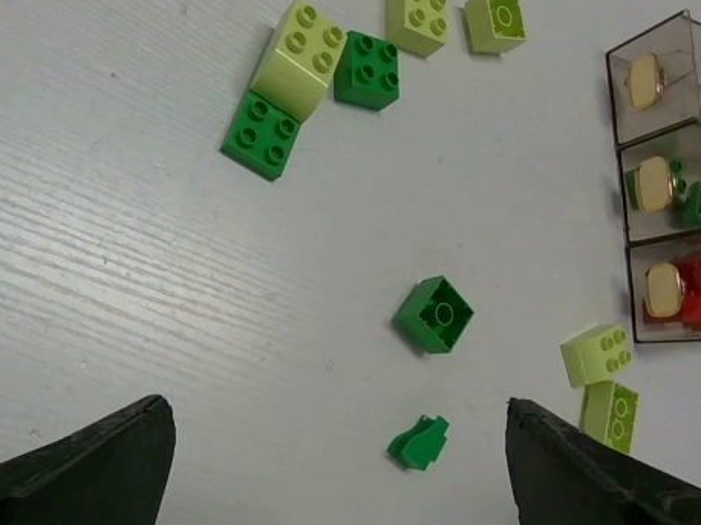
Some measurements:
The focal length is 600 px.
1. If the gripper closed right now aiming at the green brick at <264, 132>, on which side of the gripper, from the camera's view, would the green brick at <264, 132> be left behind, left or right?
left
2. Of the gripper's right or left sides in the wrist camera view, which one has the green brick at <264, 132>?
left
